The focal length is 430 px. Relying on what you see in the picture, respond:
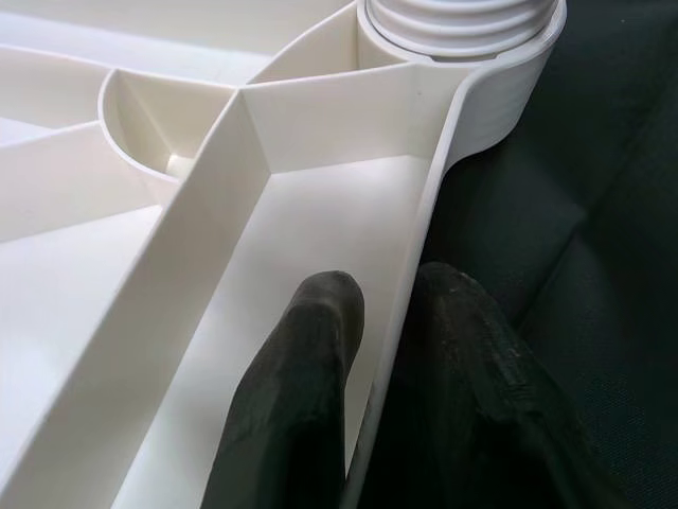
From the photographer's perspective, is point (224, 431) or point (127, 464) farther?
point (127, 464)

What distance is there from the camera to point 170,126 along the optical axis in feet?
0.535

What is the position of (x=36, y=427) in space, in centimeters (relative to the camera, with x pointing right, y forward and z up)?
(-6.3, 8.8, -3.6)

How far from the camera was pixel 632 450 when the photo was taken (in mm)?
95

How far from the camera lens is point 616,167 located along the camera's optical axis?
0.453ft

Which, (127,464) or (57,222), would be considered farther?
(57,222)

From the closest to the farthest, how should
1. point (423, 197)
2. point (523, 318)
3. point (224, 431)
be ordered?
point (224, 431) < point (423, 197) < point (523, 318)

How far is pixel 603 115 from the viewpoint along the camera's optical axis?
0.149m

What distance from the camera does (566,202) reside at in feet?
0.442

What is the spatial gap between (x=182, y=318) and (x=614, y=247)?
0.128 metres

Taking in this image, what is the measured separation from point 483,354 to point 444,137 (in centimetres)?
5.7

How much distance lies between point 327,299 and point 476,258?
0.227 feet

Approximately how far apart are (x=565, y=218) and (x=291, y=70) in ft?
0.352

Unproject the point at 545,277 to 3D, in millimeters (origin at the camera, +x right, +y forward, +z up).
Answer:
(57, 123, -7)

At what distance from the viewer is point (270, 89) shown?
0.450 ft

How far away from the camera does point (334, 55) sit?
16.4 centimetres

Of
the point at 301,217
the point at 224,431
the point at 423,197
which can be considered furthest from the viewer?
the point at 301,217

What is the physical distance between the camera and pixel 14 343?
14.4cm

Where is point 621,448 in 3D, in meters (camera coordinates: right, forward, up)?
(0.062, 0.096, -0.044)

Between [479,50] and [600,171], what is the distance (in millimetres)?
58

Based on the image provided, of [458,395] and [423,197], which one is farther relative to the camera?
[423,197]

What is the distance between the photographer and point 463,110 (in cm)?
12.7

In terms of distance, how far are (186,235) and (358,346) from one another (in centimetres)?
6.4
